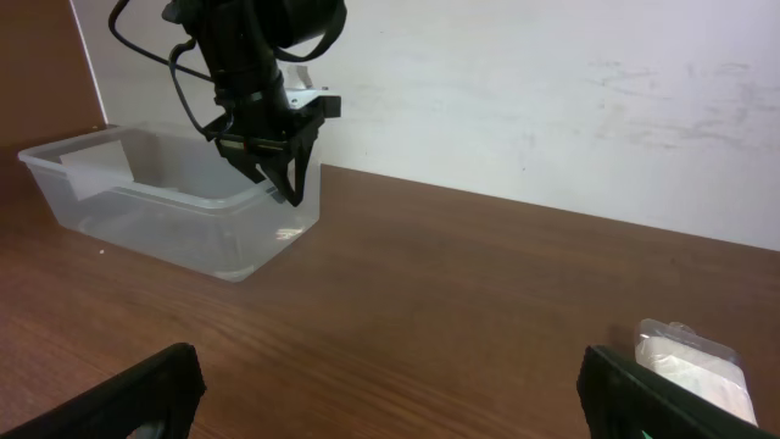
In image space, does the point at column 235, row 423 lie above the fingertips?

No.

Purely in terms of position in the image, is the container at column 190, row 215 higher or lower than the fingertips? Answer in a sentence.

In the image, the container at column 190, row 215 appears higher than the fingertips.

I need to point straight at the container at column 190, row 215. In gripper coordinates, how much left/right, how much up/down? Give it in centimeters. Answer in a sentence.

Aligning the claw with the container at column 190, row 215 in the tool frame takes 19.2 cm to the left and 8.5 cm down.

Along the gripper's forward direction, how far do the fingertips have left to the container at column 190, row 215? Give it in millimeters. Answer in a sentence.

Along where the gripper points, the separation between its tips and the container at column 190, row 215 is 276 mm.

